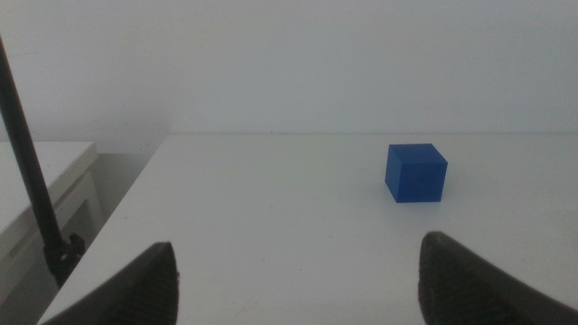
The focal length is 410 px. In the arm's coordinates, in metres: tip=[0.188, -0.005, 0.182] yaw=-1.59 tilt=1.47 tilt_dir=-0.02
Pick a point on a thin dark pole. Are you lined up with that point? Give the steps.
Thin dark pole: pixel (32, 181)
Where the gripper would land if lowered straight down: below the image
Offset right in the image ≈ -0.271 m
Offset up in the image ≈ 0.285 m
Image right, in the arm's axes = (cos(yaw), sin(yaw)) = (cos(-1.59), sin(-1.59)) = (-0.019, -1.000)
Image up, in the arm's axes = (-sin(yaw), cos(yaw)) = (1.000, -0.019)
Move = offset right * image right + offset up * image up = -0.271 * (-0.019, -1.000) + 0.285 * (1.000, -0.019) = (0.290, 0.266) m
New position = tip + move = (0.188, -0.005) + (0.290, 0.266) = (0.478, 0.261) m
Length of the move = sqrt(0.290^2 + 0.266^2) = 0.394 m
Lined up (within 0.02 m)? 0.394 >= 0.02, so no
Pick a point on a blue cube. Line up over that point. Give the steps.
Blue cube: pixel (415, 173)
Where the gripper would land if lowered straight down: below the image
Offset right in the image ≈ 0.136 m
Offset up in the image ≈ 0.301 m
Image right, in the arm's axes = (cos(yaw), sin(yaw)) = (cos(-1.59), sin(-1.59)) = (-0.019, -1.000)
Image up, in the arm's axes = (-sin(yaw), cos(yaw)) = (1.000, -0.019)
Move = offset right * image right + offset up * image up = 0.136 * (-0.019, -1.000) + 0.301 * (1.000, -0.019) = (0.298, -0.142) m
New position = tip + move = (0.188, -0.005) + (0.298, -0.142) = (0.486, -0.147) m
Length of the move = sqrt(0.298^2 + (-0.142)^2) = 0.330 m
Lined up before the move (within 0.02 m)? 0.330 >= 0.02, so no
